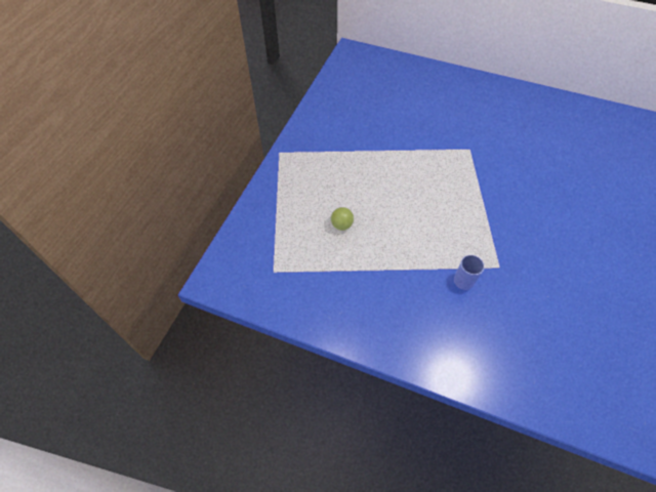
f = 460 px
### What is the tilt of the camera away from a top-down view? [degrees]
32

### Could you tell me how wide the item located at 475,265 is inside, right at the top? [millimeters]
35

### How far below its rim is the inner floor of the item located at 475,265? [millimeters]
51

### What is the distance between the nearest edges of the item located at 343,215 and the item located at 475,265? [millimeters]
197

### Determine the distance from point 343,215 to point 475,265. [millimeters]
238

